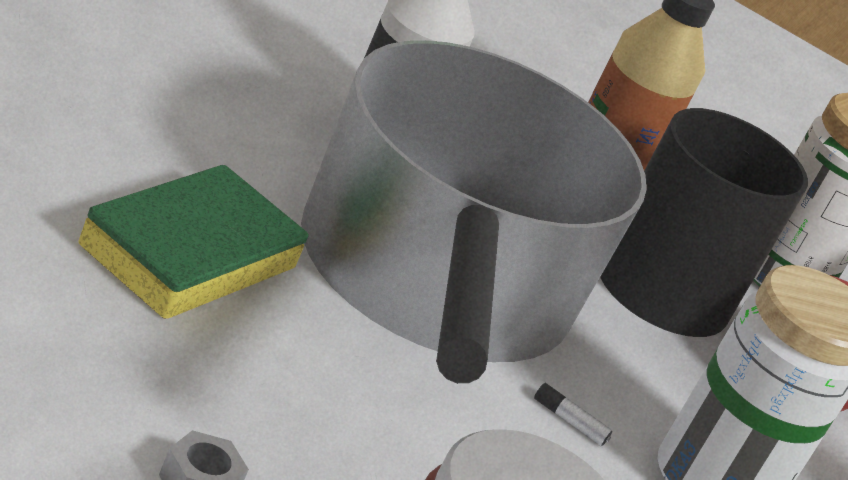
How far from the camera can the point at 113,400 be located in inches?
35.22

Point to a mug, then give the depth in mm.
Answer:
[704,222], 1086 mm

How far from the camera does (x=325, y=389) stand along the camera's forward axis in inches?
37.82

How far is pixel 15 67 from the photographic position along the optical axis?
1.092 m

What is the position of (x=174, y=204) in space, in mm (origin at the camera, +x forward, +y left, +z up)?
(997, 129, 18)

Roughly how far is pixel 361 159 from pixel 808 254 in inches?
12.81

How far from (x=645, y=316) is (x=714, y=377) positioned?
0.520 feet

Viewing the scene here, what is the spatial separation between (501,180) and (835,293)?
25.1cm

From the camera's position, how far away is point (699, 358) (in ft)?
3.656

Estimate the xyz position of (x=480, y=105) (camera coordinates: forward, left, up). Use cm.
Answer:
(112.7, -3.3, 7.9)

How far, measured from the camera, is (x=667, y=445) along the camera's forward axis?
1000 millimetres

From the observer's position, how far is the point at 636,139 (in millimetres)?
1200

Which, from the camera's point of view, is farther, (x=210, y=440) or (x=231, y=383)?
(x=231, y=383)

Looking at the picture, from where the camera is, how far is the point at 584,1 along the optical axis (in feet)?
4.795

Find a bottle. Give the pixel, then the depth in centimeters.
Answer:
(654,73), 117.6 centimeters

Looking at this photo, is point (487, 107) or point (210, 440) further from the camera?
point (487, 107)

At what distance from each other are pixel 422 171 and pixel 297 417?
0.462ft

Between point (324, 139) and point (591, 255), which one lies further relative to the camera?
point (324, 139)

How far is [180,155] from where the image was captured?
1082mm
